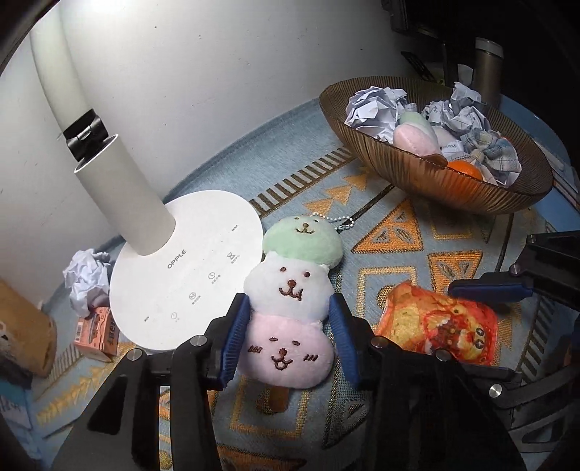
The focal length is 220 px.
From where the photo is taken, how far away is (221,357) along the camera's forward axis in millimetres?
73

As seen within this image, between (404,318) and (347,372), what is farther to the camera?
(404,318)

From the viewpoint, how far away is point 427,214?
0.557 feet

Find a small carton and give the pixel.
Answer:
[97,333]

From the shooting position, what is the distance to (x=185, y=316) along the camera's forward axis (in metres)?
0.132

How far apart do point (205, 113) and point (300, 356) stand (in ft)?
0.801

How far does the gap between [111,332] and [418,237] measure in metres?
0.269

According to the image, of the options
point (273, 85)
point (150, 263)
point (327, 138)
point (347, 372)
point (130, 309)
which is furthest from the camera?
point (327, 138)

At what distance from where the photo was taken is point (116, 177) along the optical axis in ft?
0.392

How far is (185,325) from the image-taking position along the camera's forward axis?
0.418 feet

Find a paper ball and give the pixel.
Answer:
(87,278)

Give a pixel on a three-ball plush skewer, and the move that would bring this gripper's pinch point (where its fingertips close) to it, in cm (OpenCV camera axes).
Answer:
[290,286], offset (0.2, -1.0, -0.8)

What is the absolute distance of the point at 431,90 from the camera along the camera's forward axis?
22.4 cm

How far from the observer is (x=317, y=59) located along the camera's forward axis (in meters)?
0.233

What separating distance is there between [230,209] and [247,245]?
4.5 cm

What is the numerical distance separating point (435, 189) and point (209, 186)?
0.224 meters

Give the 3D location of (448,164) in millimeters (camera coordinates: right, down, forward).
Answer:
(123, -60, 130)

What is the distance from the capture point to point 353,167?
22.3cm

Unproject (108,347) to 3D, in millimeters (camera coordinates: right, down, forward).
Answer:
(-150, 88, 126)

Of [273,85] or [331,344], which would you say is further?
[273,85]
